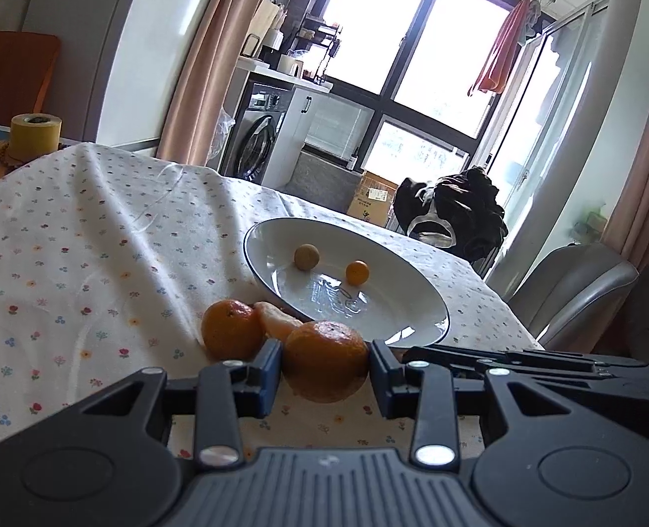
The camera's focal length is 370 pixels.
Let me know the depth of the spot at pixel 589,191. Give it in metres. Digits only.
1.149
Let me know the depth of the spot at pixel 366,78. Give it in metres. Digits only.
2.682
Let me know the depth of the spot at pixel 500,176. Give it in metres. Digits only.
1.966
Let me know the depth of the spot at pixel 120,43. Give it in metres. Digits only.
0.726
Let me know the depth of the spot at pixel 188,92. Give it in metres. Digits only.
1.106
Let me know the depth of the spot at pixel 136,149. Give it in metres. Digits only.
1.041
